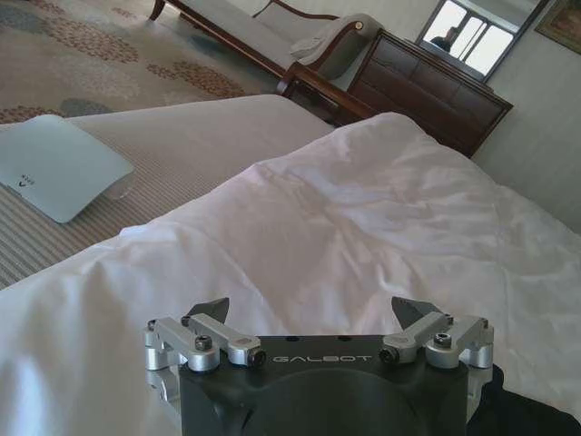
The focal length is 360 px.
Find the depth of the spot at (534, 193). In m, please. Roughly 3.0 m.
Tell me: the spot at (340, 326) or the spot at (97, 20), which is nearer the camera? The spot at (340, 326).
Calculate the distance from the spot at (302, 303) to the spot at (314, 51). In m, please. Roughly 2.7 m.
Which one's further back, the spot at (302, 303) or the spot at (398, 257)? The spot at (398, 257).
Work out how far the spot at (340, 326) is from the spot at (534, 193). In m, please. Roughly 3.3 m.
